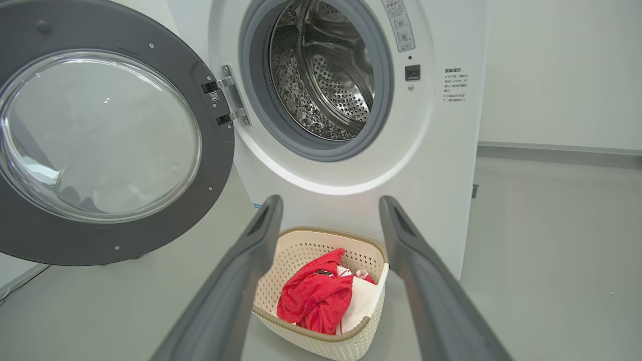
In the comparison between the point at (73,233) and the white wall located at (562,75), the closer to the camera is the point at (73,233).
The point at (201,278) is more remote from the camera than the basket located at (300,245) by 5 inches.
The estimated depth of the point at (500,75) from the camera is 31 inches.
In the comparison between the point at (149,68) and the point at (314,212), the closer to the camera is the point at (149,68).
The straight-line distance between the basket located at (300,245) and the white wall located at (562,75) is 37 inches.
